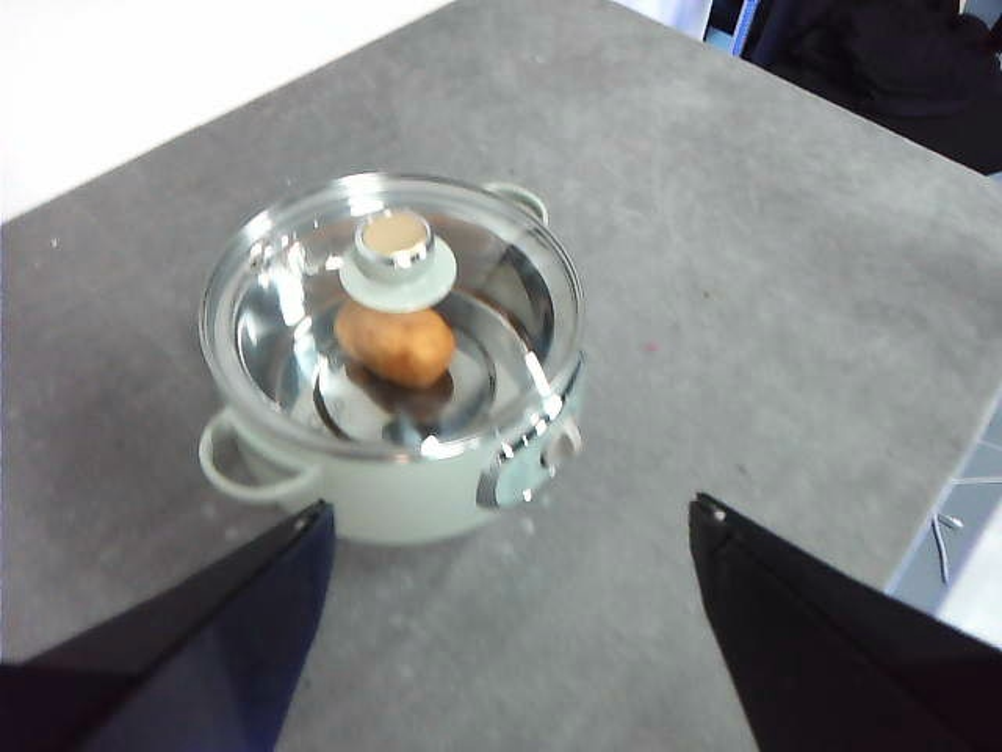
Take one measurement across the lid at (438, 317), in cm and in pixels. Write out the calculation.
Real size ≈ 23.7 cm
Endpoints: (201, 317), (580, 317)
Size in the image = 580 - 201 = 379 px
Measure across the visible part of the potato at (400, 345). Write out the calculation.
Real size ≈ 8.6 cm
Endpoints: (340, 340), (453, 351)
Size in the image = √((453 - 340)² + (351 - 340)²) = 114 px
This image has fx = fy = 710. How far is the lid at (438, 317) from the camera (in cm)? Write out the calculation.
Distance = focal length × real size / size in the image = 710 × 23.7 / 379 = 44.4 cm
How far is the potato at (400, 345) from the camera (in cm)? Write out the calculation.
Distance = focal length × real size / size in the image = 710 × 8.6 / 114 = 53.6 cm
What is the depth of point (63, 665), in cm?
7.3
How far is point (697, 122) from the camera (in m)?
0.811
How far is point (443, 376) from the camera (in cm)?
55.8
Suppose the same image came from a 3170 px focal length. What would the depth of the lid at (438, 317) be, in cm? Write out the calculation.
Distance = focal length × real size / size in the image = 3170 × 23.7 / 379 = 198.2 cm
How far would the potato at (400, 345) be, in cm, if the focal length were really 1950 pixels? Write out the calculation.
Distance = focal length × real size / size in the image = 1950 × 8.6 / 114 = 147.1 cm
